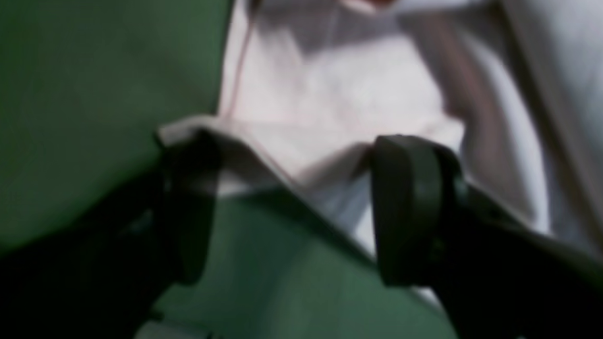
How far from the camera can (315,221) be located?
0.435 feet

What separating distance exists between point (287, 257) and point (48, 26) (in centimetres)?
9.9

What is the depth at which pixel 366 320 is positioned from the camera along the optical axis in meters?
0.15

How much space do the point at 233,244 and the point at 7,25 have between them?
3.37 inches

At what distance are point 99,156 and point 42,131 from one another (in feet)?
0.05

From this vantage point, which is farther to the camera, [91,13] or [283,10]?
[283,10]

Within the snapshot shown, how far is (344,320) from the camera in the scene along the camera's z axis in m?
0.15

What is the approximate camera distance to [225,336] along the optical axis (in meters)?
0.13

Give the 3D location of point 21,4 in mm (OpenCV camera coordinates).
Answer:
(-67, -39, 85)

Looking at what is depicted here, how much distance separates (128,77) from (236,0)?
0.04m

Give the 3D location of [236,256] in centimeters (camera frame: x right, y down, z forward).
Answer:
(-2.3, 3.1, 12.5)

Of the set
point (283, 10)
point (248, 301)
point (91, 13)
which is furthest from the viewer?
point (248, 301)

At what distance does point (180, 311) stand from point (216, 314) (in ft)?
0.04

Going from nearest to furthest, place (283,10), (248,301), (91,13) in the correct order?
(91,13) < (283,10) < (248,301)

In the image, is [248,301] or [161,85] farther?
[248,301]

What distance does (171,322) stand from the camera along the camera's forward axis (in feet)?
0.40

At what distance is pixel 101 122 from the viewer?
0.10m

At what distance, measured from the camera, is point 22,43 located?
86mm

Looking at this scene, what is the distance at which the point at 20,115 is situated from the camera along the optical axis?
0.290ft

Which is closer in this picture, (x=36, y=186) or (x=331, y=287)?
(x=36, y=186)

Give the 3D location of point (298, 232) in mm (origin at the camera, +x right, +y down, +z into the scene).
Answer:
(-1, 23, 131)

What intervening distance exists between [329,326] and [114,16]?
13.3 centimetres

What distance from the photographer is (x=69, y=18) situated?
0.09m
